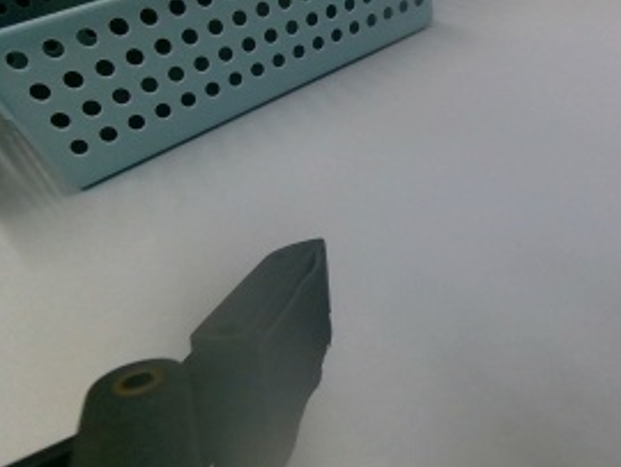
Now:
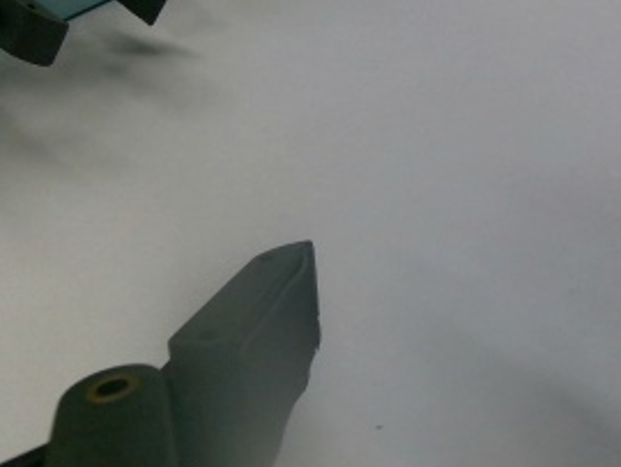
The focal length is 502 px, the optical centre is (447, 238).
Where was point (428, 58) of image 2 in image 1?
[600, 277]
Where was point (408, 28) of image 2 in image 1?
[560, 224]
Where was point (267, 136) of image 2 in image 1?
[402, 389]
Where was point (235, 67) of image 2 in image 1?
[345, 260]
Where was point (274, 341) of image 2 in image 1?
on the gripper
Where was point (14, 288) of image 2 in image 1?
out of view
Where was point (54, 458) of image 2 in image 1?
on the gripper
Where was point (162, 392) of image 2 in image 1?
on the gripper
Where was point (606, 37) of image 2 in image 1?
out of view
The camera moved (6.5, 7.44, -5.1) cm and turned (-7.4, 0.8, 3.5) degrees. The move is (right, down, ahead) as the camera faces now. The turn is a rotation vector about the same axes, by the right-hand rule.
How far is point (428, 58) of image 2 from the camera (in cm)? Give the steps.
Match in image 1: (600, 277)
Lens distortion: small
With the camera's turn undone = (600, 277) rotated by (7.4, -0.8, -3.5) degrees = (592, 203)
Parallax in x = 592 − 428 = 164 px
Pixels from centre = 592 − 447 = 145 px
Depth = (focal length × move right − pixels from centre × move ahead) / parallax = (502 × 6.5 − 145 × (-5.1)) / 164 = (3263 − (-739.5)) / 164 = 4002.5 / 164 = 24.4 cm
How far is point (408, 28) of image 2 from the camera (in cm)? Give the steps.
Match in image 1: (560, 224)
Lens distortion: small
With the camera's turn undone = (560, 224) rotated by (7.4, -0.8, -3.5) degrees = (551, 152)
Parallax in x = 551 − 408 = 143 px
Pixels from centre = 551 − 447 = 104 px
Depth = (focal length × move right − pixels from centre × move ahead) / parallax = (502 × 6.5 − 104 × (-5.1)) / 143 = (3263 − (-530.4)) / 143 = 3793.4 / 143 = 26.5 cm
